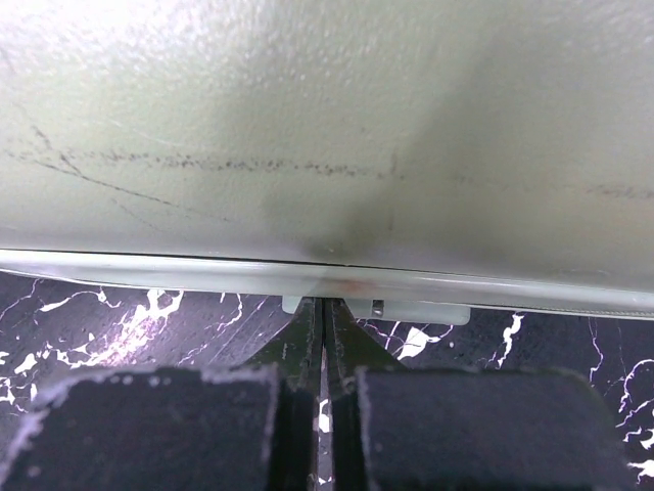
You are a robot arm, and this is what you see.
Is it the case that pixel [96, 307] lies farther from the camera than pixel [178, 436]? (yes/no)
yes

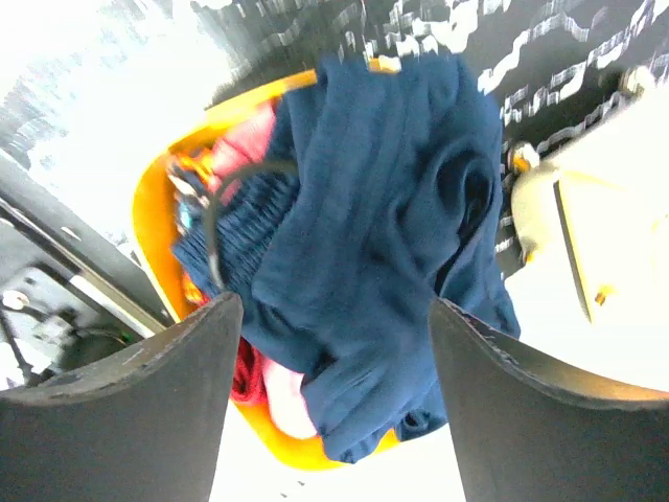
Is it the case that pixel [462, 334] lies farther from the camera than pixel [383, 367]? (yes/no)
no

